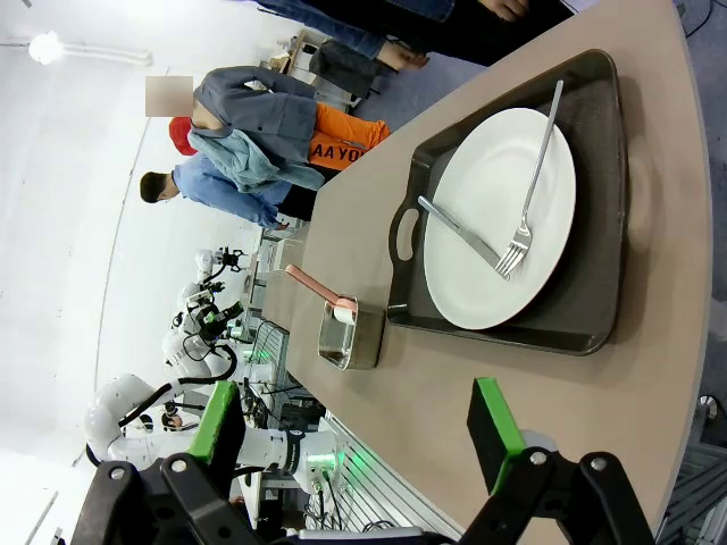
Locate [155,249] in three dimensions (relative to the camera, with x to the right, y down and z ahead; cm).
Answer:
(-244.6, -36.0, 437.6)

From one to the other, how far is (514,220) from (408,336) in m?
0.26

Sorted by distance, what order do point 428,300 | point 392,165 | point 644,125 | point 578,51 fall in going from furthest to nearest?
point 392,165 > point 428,300 > point 578,51 > point 644,125

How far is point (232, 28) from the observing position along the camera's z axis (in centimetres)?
366.8

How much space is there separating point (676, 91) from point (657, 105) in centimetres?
2.4

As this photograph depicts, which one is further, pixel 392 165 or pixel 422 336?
pixel 392 165

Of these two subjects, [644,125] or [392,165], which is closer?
[644,125]

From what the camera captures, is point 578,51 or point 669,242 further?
point 578,51

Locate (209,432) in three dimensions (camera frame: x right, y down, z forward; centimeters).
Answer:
(-4.7, 4.6, 11.3)

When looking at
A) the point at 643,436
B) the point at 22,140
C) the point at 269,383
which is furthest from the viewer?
the point at 22,140

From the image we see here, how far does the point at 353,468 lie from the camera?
1011 millimetres

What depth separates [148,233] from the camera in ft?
14.13

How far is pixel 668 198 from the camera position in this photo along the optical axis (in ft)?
0.85

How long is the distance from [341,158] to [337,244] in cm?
111.7

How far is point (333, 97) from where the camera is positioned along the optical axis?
3.71 meters

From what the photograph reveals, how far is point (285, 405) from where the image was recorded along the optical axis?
7.181 ft

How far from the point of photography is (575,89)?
0.36 meters

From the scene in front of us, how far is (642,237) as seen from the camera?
0.924 ft

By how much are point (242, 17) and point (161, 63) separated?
110.3 cm

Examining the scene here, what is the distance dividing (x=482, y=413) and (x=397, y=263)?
0.52 metres

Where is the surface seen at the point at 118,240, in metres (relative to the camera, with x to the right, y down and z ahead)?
(-2.829, -0.460, 4.144)

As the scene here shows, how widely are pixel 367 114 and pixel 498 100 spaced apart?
3288 millimetres

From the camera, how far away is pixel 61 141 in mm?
3568
